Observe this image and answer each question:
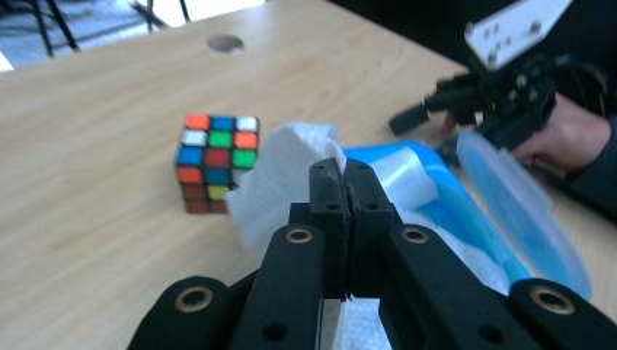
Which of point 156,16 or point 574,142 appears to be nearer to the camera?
point 574,142

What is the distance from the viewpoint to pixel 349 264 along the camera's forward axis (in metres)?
0.083

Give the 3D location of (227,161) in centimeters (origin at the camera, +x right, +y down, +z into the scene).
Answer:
(-5.6, -1.0, 22.0)

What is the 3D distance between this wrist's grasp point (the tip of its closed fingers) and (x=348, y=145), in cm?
22.5

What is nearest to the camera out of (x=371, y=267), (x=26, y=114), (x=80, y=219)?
(x=371, y=267)

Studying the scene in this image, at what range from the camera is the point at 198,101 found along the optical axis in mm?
347

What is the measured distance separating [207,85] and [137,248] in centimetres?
21.1

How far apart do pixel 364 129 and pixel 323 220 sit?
28.7 cm

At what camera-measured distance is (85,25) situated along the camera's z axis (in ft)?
5.086

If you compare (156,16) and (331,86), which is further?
(156,16)

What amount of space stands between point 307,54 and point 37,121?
31.9cm

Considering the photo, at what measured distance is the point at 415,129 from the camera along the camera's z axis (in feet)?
1.186

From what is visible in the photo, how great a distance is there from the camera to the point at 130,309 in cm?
20.2

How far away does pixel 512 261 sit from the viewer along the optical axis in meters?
0.177

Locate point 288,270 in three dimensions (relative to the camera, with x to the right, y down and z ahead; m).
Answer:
(-0.004, 0.018, 0.061)

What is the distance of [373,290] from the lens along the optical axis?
0.272ft

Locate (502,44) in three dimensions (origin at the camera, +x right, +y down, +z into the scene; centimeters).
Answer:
(15.0, -10.1, 24.1)

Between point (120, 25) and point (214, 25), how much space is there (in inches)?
58.32

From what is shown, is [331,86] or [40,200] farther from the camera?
[331,86]

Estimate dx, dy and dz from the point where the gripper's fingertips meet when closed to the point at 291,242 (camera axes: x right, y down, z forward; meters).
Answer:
(-0.013, 0.007, -0.044)

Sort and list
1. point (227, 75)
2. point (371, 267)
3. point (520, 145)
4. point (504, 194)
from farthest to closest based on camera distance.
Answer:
point (227, 75)
point (520, 145)
point (504, 194)
point (371, 267)

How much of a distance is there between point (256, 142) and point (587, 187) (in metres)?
0.306

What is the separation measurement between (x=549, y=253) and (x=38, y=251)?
12.24 inches

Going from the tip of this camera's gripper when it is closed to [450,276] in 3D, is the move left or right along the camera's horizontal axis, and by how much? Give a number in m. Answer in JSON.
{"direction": "right", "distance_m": 0.017}

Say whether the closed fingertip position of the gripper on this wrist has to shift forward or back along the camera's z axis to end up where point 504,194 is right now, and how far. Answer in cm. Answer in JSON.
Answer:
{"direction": "forward", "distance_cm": 4.9}

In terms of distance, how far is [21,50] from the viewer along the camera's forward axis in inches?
53.84

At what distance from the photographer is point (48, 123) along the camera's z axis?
0.298 meters
